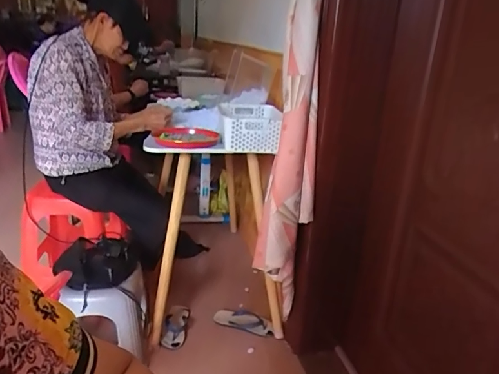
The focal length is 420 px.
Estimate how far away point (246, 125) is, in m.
1.373
